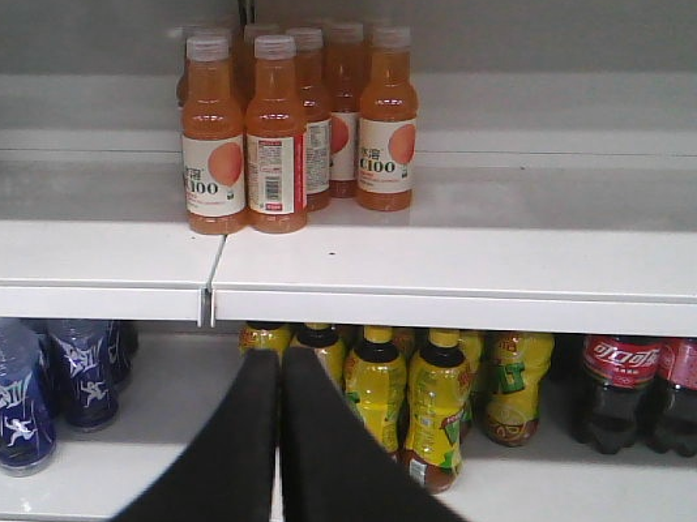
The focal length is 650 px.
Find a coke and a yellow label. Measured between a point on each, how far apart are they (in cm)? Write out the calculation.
Coke: pixel (616, 364), depth ≈ 72.9 cm
Yellow label: pixel (437, 390), depth ≈ 67.7 cm
Gap in the image plane ≈ 21.3 cm
Depth gap = 72.9 − 67.7 = 5.2 cm
Straight-line distance = √(gap in the image plane² + depth gap²) = √(21.3² + 5.2²) = 21.9 cm
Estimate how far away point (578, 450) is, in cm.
78.7
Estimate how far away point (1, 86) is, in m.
0.865
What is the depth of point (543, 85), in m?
0.815
